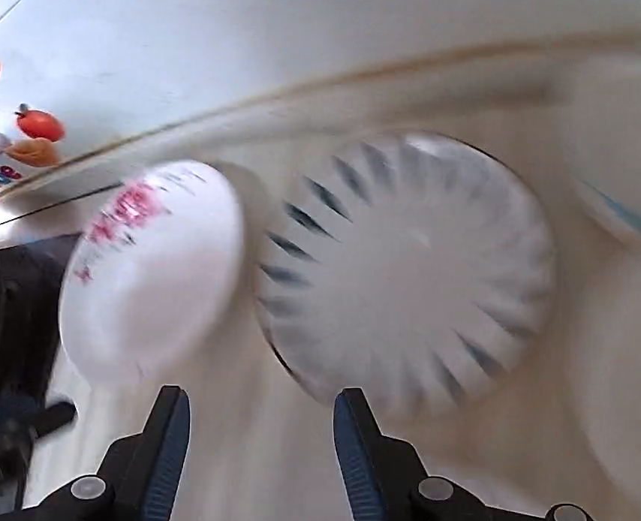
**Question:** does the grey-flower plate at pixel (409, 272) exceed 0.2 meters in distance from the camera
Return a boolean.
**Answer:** True

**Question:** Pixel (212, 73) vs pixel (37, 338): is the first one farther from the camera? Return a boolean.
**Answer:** False

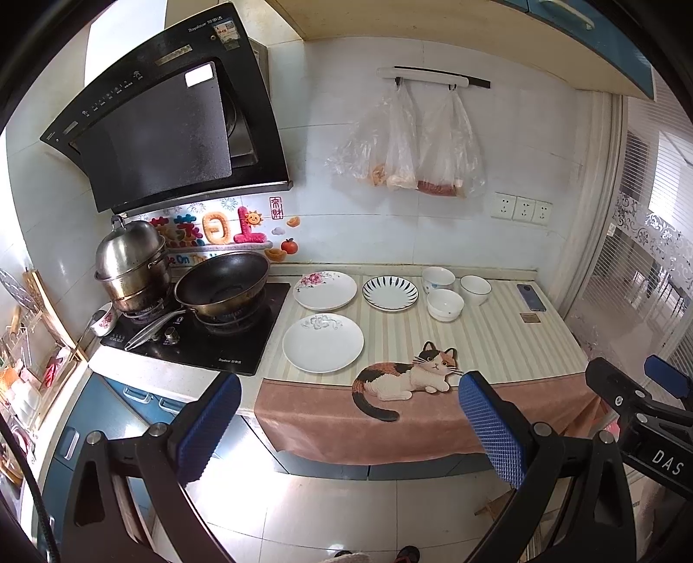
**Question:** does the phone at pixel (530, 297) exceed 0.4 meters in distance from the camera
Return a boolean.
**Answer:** True

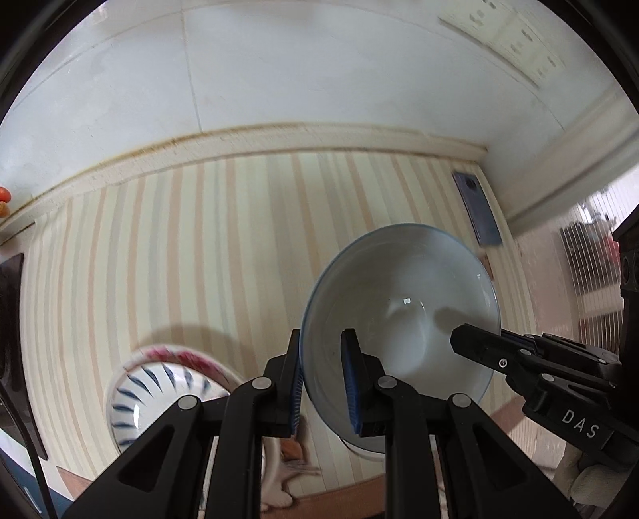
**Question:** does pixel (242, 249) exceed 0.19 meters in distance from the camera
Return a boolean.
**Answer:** True

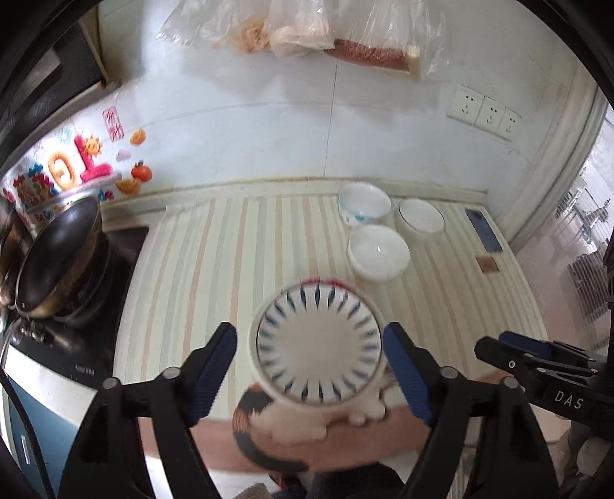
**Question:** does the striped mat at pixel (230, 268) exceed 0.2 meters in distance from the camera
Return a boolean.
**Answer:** True

